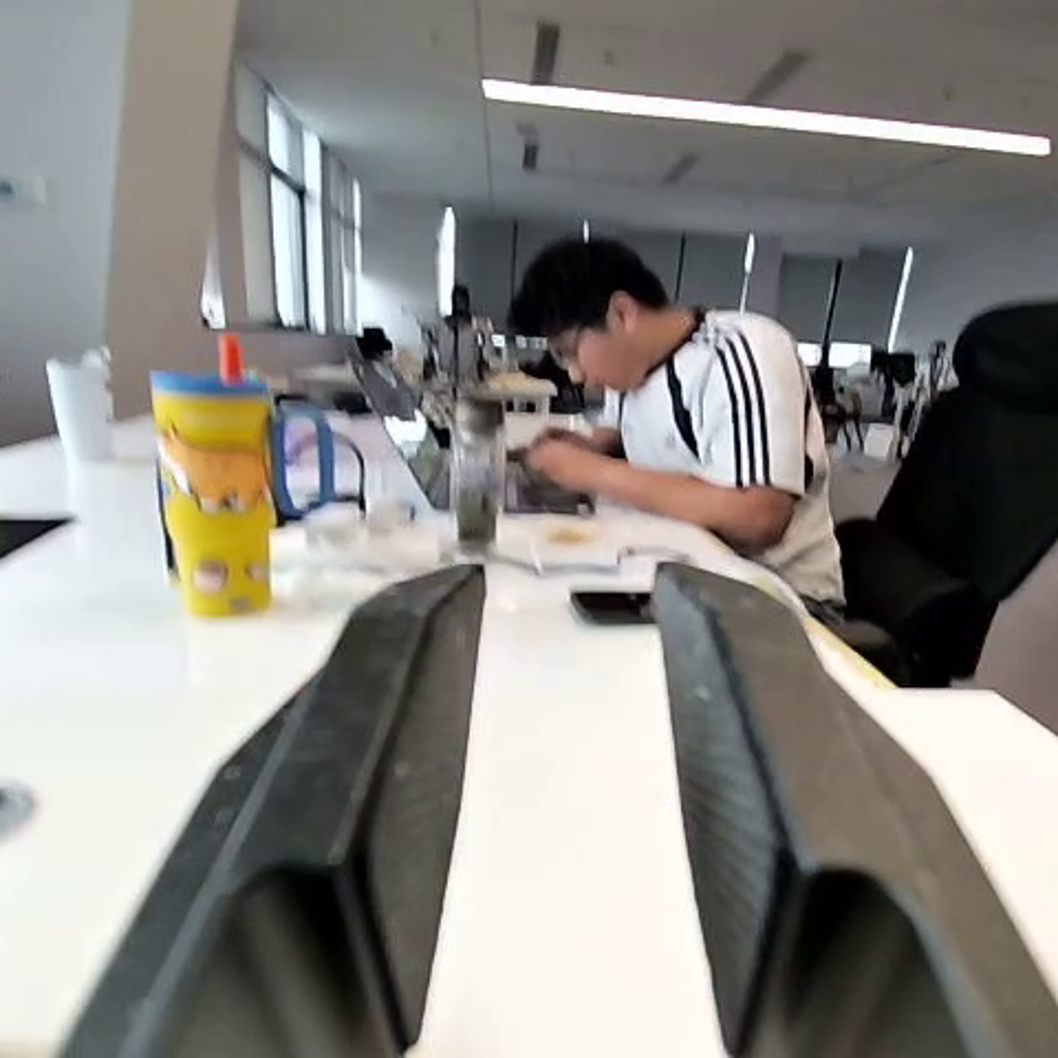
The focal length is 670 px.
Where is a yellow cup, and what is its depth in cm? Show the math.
Pixel: (219, 428)
Endpoints: (239, 384), (257, 608)
Span in pixels = sqrt((257 - 239)^2 + (608 - 384)^2) = 225 px
Physical span ≈ 19.3 cm
Distance from the camera = focal length * physical span / span in pixels = 670 * 19.3 / 225 = 57.5 cm
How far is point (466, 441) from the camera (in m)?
0.789
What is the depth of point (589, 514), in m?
1.040
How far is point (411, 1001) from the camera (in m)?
0.064
